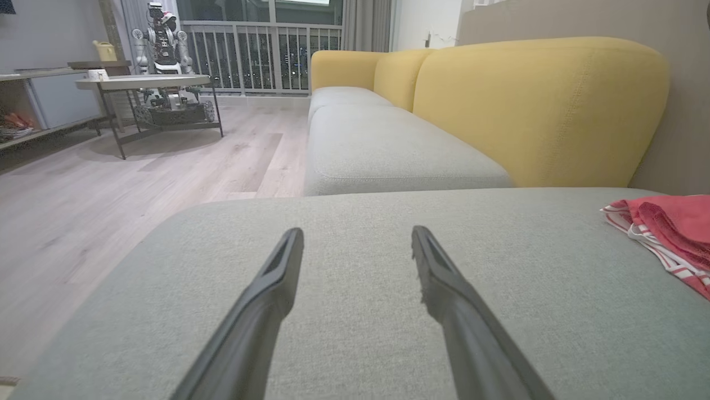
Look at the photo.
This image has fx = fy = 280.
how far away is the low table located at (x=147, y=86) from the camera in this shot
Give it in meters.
It's roughly 1.530 meters from the lens.
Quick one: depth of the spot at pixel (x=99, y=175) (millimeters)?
Roughly 1431 millimeters from the viewpoint.
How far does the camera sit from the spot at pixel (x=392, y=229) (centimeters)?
38.2 centimeters, roughly.
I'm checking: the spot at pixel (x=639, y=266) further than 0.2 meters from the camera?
Yep.
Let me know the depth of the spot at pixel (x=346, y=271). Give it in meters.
Maybe 0.309 meters.
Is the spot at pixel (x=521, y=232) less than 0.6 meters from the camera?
Yep.
